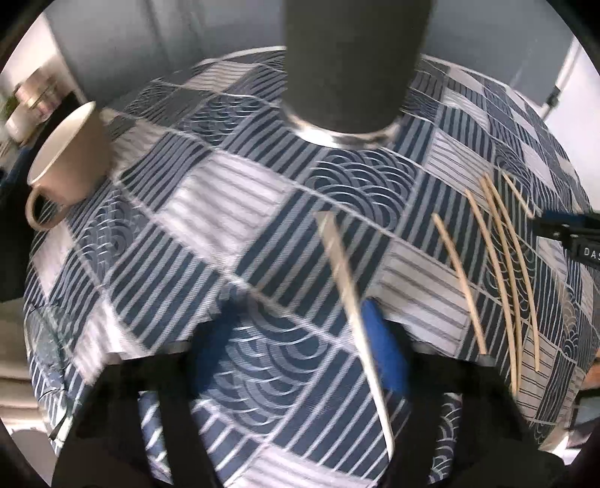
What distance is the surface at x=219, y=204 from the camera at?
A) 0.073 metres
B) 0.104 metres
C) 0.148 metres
C

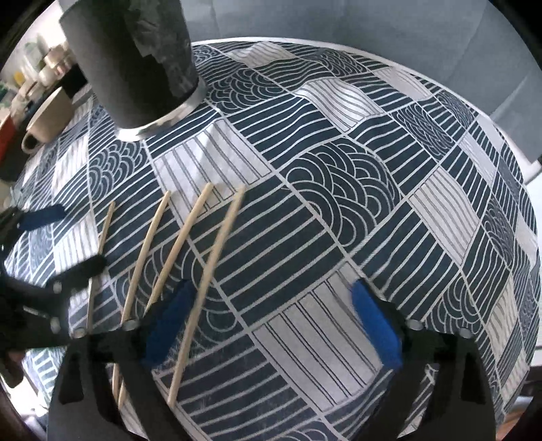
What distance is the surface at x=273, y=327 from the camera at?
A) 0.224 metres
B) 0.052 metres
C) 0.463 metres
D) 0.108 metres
D

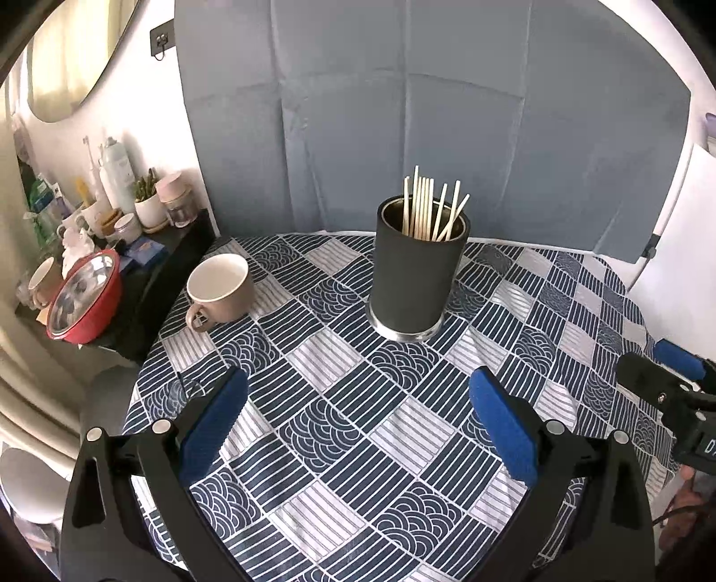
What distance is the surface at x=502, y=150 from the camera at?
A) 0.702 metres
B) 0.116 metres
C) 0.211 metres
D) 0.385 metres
D

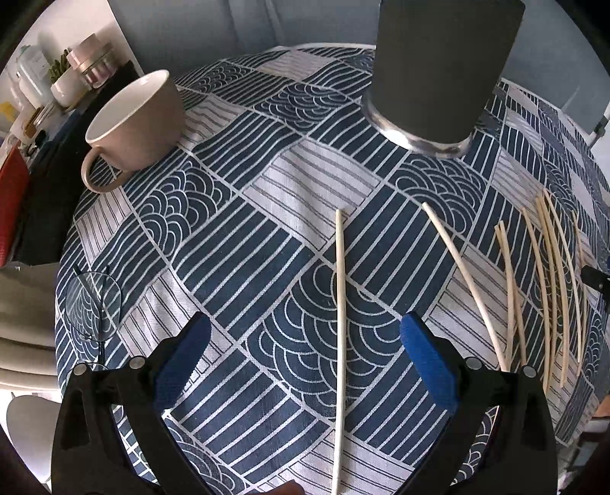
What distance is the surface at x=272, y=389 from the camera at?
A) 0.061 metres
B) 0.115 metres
B

